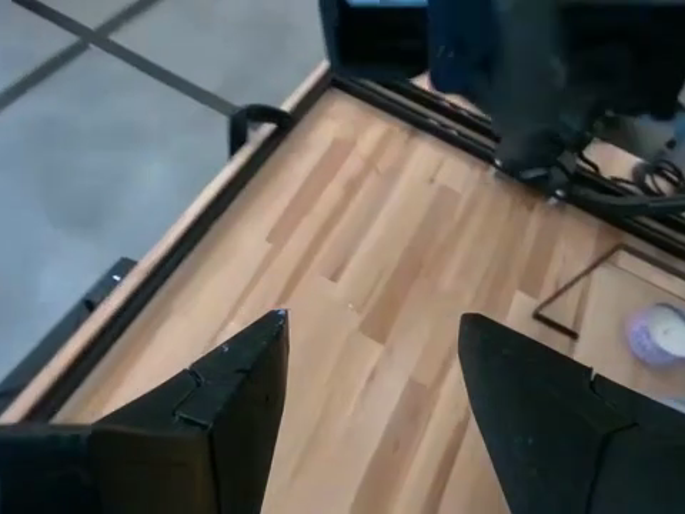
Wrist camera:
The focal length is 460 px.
Of the surface at (407, 60) and the surface at (477, 376), the camera is farther from the surface at (407, 60).
In this image, the depth of the surface at (612, 450) is roughly 57 millimeters.
The distance from the surface at (477, 376) to the surface at (201, 326) is 504 millimeters.
Going straight from the surface at (407, 60) to the surface at (612, 450) covers 150 millimeters.
